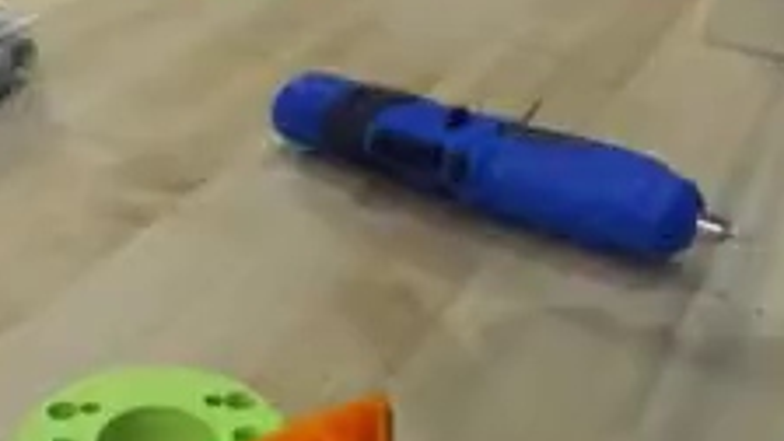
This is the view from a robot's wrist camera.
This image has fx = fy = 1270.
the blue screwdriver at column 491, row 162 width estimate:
0.044 meters
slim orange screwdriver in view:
no
